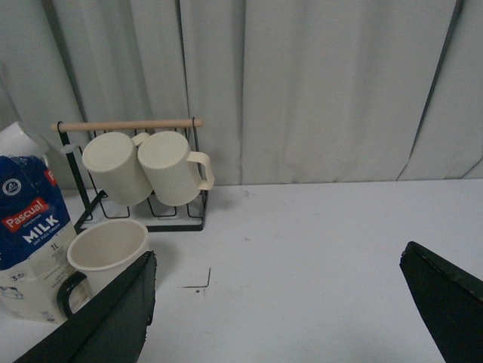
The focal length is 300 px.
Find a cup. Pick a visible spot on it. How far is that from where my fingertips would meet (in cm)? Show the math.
Where the fingertips would meet: pixel (265, 252), depth ≈ 10.0 cm
Cup: pixel (167, 158), depth ≈ 42.2 cm
Forward = object depth - fingertip depth = 42.2 - 10.0 = 32.2 cm
Right of the fingertips ≈ -11.3 cm
Down from the fingertips ≈ -6.0 cm
Total distance = √(forward² + right² + down²) = √(32.2² + (-11.3)² + (-6.0)²) = 34.6 cm
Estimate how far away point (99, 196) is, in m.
0.571
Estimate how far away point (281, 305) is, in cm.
38.7
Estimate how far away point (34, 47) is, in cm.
46.7
